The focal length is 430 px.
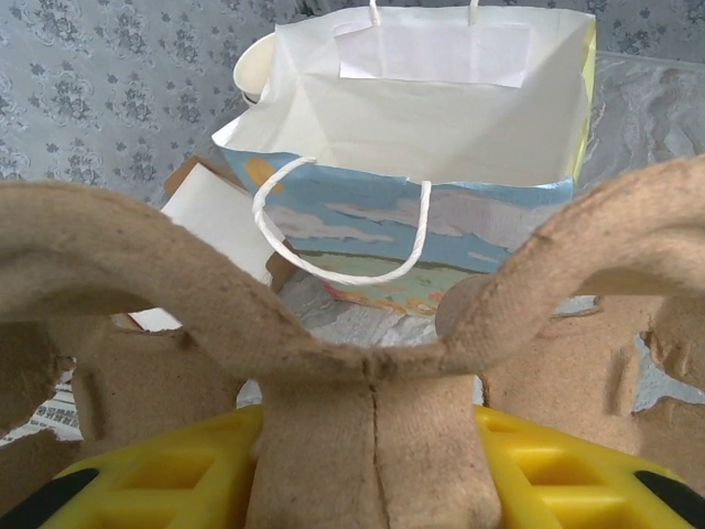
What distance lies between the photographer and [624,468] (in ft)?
0.206

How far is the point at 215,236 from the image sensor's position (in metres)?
0.530

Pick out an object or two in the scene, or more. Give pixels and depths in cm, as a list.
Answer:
- brown pulp cup carrier [132, 254]: 5.1 cm

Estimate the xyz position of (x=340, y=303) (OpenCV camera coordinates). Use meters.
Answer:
(-0.019, 0.044, 0.496)

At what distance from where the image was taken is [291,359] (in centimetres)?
5.4

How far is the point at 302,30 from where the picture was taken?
30.1 cm

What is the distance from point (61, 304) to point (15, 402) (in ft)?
0.096

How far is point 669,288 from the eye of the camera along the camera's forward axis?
7.7 centimetres

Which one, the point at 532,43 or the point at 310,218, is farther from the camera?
the point at 310,218

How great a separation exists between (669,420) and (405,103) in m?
0.289

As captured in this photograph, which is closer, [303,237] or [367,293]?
[303,237]

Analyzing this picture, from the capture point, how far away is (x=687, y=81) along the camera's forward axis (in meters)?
0.506

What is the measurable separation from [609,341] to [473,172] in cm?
29.4

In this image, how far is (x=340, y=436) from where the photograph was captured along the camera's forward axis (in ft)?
0.183

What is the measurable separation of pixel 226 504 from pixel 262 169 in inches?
9.22

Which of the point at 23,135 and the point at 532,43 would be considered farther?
the point at 23,135

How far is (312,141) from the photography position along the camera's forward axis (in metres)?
0.385

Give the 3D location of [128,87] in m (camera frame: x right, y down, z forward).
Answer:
(-0.307, -0.238, 0.573)
